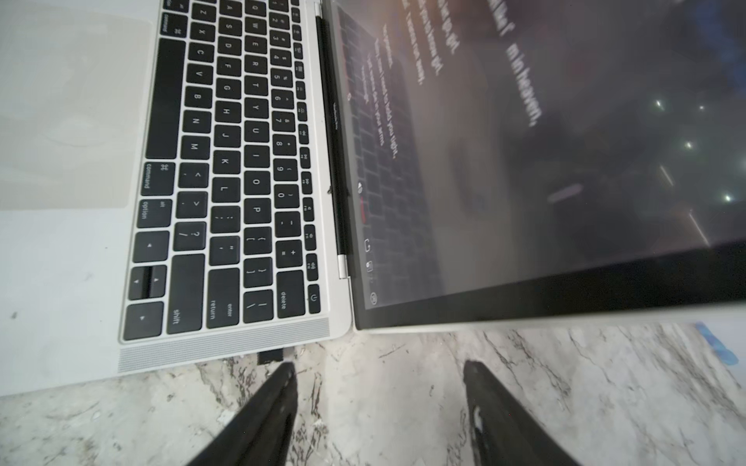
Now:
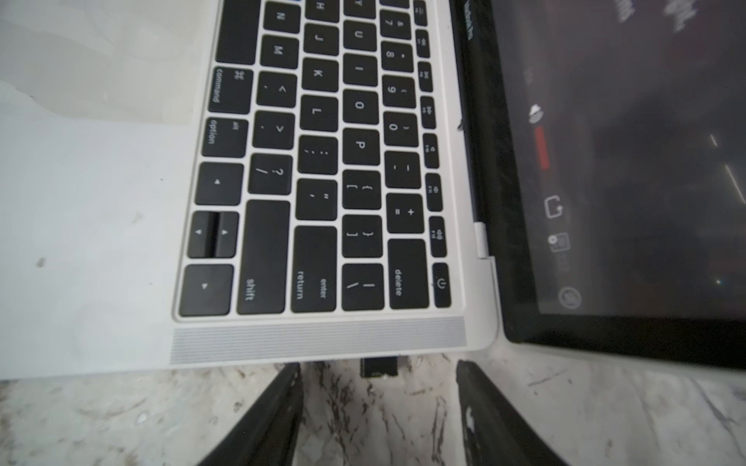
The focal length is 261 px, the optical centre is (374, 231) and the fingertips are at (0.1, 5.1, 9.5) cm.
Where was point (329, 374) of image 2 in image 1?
[237, 368]
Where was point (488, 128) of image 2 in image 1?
[345, 192]
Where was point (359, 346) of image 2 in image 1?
[256, 345]
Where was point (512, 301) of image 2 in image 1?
[360, 304]
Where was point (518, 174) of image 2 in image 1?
[354, 225]
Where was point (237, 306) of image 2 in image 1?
[167, 328]
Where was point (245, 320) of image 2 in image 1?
[173, 337]
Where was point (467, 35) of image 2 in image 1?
[335, 126]
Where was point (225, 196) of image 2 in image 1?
[155, 254]
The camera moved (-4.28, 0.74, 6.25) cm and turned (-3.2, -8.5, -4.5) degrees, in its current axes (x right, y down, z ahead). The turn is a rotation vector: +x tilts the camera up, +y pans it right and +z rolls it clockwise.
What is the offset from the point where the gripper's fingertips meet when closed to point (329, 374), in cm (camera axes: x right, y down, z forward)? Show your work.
In image 1: (237, 368)
Lens distortion: small
Without the rotation = (237, 368) rotated by (3.2, 8.5, 4.5) degrees = (277, 333)
Parallax in x = 277 − 329 = -52 px
Pixels from centre = 277 − 374 = -97 px
Depth = (focal length × move right − pixels from centre × move ahead) / parallax = (261 × (-4.28) − (-97) × 6.25) / (-52) = (-1117.08 − (-606.25)) / (-52) = -510.83 / (-52) = 9.8 cm
Right of the camera ≈ -1.7 cm
Down from the camera ≈ 5.1 cm
From the fingertips = (right, down, depth) − fingertips = (-1.7, 5.1, 9.8) − (0.1, 5.1, 9.5) = (-1.8, 0.0, 0.3) cm
Would closing now pinch that exact spot? yes
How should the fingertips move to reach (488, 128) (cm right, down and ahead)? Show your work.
In image 1: (345, 192)
Lens distortion: small
Without the rotation = (345, 192) rotated by (3.2, 8.5, 4.5) degrees = (387, 177)
Parallax in x = 387 − 488 = -101 px
Pixels from centre = 387 − 374 = 13 px
Depth = (focal length × move right − pixels from centre × move ahead) / parallax = (261 × (-4.28) − 13 × 6.25) / (-101) = (-1117.08 − 81.25) / (-101) = -1198.33 / (-101) = 11.9 cm
Right of the camera ≈ 5.2 cm
Down from the camera ≈ -4.4 cm
From the fingertips = (right, down, depth) − fingertips = (5.2, -4.4, 11.9) − (0.1, 5.1, 9.5) = (5.1, -9.5, 2.4) cm
Would closing now pinch that exact spot? no
